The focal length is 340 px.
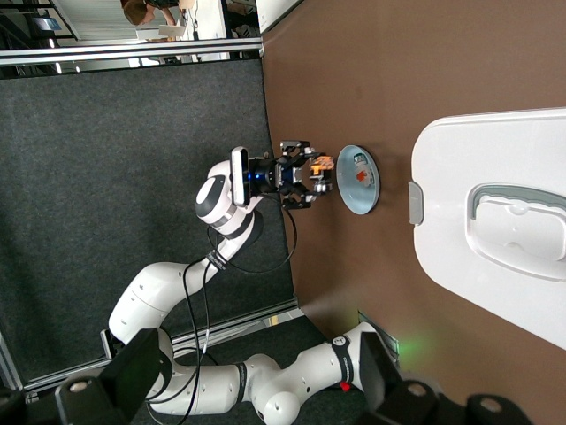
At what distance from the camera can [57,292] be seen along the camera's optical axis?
138.4 cm

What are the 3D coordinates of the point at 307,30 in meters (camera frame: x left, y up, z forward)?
(-0.065, 0.539, 1.000)

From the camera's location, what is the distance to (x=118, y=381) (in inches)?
4.46

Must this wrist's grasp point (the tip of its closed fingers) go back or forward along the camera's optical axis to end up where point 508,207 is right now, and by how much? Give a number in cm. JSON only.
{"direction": "forward", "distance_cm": 20.6}

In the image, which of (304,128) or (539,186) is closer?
(539,186)

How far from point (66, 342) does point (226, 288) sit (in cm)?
70.1

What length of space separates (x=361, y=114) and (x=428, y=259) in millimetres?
461

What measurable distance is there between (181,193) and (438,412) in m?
1.432

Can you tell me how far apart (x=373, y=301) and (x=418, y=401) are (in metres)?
0.925

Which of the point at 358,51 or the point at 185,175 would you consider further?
the point at 185,175

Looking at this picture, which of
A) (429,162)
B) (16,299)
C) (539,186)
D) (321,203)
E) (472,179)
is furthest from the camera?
(16,299)

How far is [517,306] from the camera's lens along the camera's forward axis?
38.4 cm

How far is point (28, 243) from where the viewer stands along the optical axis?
4.297 feet

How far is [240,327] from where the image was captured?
62.02 inches

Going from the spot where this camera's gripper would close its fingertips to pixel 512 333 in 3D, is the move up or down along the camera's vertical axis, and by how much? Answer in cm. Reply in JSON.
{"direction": "down", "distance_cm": 14.2}

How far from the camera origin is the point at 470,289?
0.441 m

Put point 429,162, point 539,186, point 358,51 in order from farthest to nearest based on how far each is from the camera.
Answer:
point 358,51
point 429,162
point 539,186

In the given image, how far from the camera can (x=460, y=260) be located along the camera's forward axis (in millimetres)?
446

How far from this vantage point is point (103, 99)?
1269mm

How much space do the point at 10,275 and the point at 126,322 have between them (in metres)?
0.907

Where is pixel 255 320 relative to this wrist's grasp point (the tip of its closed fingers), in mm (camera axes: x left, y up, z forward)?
(130, -433, 1430)

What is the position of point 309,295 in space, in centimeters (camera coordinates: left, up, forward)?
(-10.5, -34.5, 145.8)

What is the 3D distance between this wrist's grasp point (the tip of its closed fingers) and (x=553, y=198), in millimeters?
321

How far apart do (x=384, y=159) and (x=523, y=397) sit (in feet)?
1.713

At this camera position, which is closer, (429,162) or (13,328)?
(429,162)

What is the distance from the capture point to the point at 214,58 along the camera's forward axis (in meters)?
1.360

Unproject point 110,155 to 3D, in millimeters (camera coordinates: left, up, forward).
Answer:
(677, 228, 1322)
